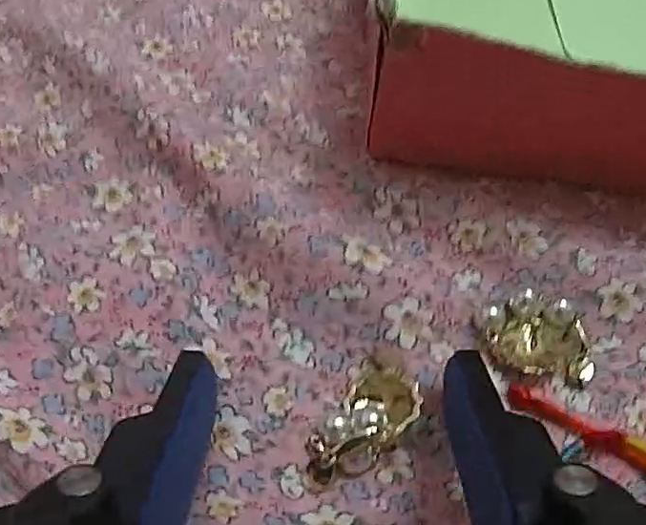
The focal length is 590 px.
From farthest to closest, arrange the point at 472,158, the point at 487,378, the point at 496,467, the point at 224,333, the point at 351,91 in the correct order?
the point at 351,91
the point at 472,158
the point at 224,333
the point at 487,378
the point at 496,467

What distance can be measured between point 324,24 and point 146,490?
16.1 cm

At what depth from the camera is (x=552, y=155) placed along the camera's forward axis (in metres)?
0.14

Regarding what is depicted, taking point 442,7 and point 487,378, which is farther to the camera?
point 442,7

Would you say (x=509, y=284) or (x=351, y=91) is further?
(x=351, y=91)

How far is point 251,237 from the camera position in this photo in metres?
0.14

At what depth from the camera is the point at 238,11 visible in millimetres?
189

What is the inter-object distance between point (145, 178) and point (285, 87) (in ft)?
0.17

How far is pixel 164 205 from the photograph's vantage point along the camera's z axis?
0.473ft

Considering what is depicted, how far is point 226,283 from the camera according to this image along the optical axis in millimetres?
135

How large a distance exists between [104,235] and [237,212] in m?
0.03

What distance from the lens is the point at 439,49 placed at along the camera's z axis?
0.12 metres

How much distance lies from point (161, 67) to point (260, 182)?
2.25 inches

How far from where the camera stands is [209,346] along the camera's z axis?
12.7cm

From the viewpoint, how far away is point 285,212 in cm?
14.6

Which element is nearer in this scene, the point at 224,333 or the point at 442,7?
the point at 224,333

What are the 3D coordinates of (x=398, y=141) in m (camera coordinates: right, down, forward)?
(0.020, -0.031, 0.150)

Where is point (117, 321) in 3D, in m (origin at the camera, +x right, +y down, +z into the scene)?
(-0.046, 0.014, 0.127)

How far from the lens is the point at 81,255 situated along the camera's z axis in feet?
0.44

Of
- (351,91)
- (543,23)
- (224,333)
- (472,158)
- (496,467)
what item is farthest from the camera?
(543,23)

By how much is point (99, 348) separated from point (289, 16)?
0.13 metres

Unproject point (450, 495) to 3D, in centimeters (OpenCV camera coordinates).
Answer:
(2.6, 4.9, 11.3)

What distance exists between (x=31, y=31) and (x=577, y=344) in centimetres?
20.0
